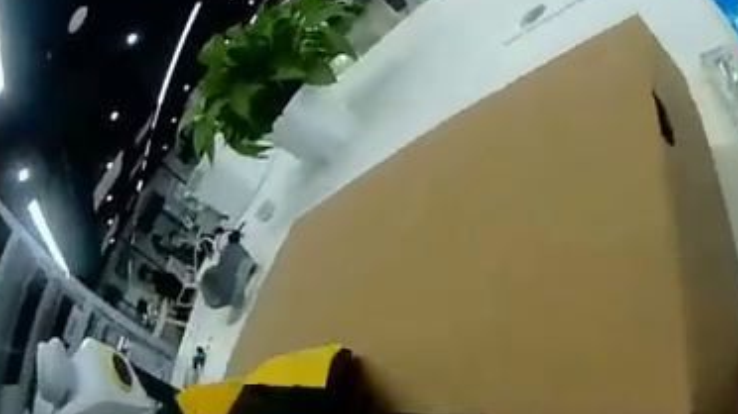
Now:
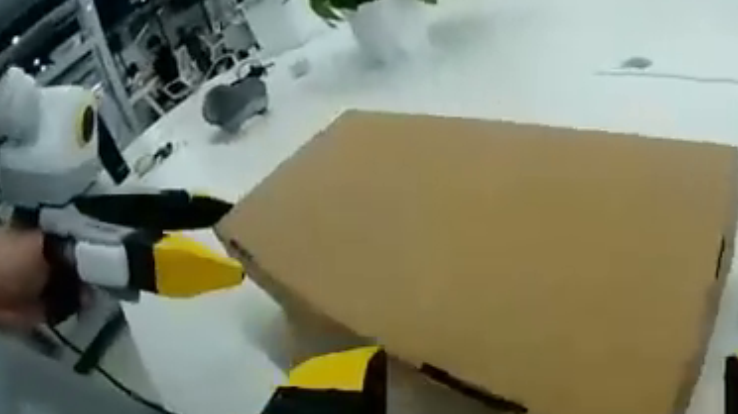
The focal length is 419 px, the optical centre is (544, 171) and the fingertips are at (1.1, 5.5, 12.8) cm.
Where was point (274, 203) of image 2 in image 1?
[262, 326]
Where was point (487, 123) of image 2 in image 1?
[411, 146]
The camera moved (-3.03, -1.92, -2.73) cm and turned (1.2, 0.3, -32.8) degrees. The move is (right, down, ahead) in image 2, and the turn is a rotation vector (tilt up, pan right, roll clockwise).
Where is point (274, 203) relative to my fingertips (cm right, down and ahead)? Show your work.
Same point in image 1: (262, 326)
Lens distortion: too large to triangulate
Estimated depth ≈ 22.6 cm
Right of the camera ≈ -17.1 cm
Down from the camera ≈ 2.0 cm
Offset = (right, down, depth) − fingertips = (-17.1, 2.0, 22.6) − (1.1, 5.5, 12.8) = (-18.2, -3.5, 9.8) cm
Between the fingers? no
